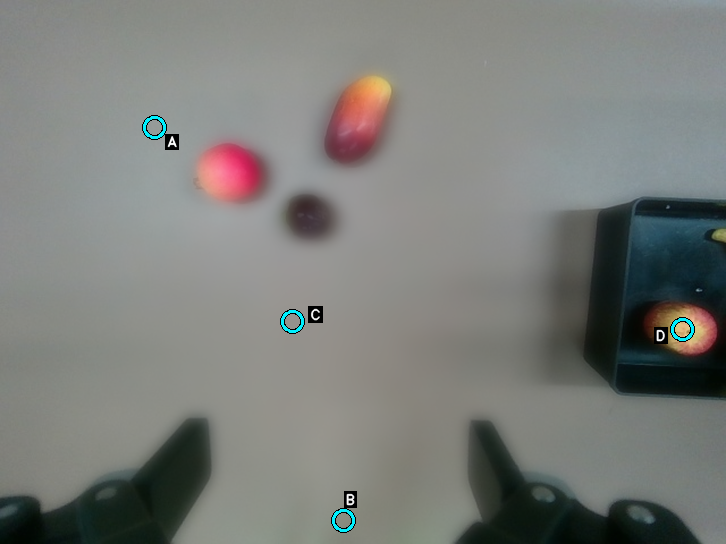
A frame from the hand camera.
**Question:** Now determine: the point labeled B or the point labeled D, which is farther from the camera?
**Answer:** the point labeled B

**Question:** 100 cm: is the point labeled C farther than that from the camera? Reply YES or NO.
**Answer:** NO

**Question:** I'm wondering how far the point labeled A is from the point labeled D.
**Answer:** 76.3 cm

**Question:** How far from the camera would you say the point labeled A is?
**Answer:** 62.1 cm

